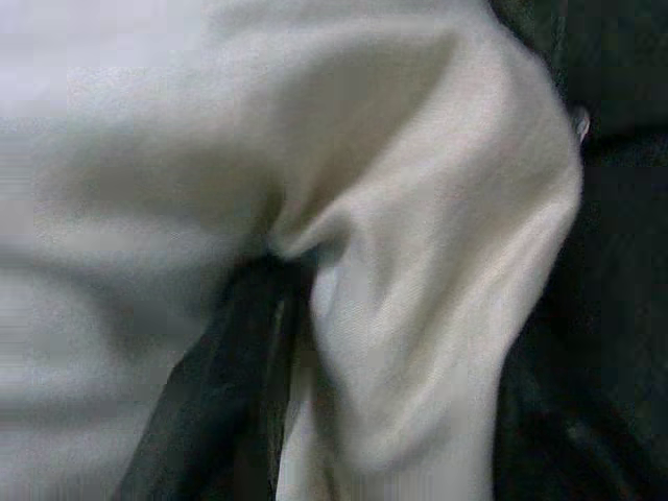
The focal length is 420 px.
Determine whether point 285,108 is positioned at a distance of less than 10 cm from the camera. Write 1 for yes and 0 for no.
1
How distant is point 62,263 from point 390,205? Tell me briefly.
About 5.3 cm.
What distance is point 93,119 from the camera at? Tell me briefly.
6.2 cm from the camera.
What's the z-distance of point 62,263 from the camera? Answer in a sentence.
I'd estimate 6.8 cm.
Measure the straight-line distance from point 366,361 to point 93,119. Tell me briefly.
Best guess: 5.5 cm.
depth of point 366,361
Tell me briefly.
Looks like 6.8 cm.
How far from the camera would you say point 138,106 is? Tell me briefly.
Maybe 6.1 cm.
